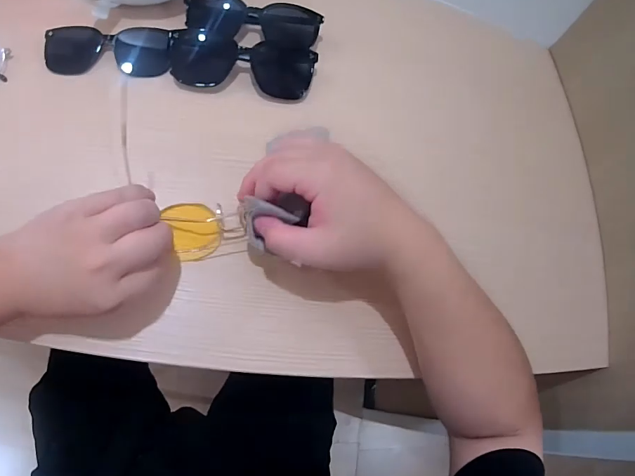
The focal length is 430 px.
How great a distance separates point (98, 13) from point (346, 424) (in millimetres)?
1082

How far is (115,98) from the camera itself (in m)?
0.362

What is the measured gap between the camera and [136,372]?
608 millimetres

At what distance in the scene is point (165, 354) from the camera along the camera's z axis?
1.033 feet

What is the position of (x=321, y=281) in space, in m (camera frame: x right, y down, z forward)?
(0.003, 0.037, 0.376)

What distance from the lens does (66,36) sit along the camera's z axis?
350 mm

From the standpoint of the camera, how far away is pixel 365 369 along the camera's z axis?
36.1cm

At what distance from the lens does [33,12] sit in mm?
351

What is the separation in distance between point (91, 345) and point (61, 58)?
28.4 centimetres

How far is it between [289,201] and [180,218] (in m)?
0.093

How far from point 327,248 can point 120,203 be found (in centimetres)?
13.9

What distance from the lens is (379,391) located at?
3.571 ft

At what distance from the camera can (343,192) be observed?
0.927 ft

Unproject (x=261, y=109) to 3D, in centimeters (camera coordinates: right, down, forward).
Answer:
(-5.0, -12.4, 40.4)

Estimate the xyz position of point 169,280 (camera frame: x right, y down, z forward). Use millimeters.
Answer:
(-110, 32, 310)

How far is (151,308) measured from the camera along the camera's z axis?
11.66 inches
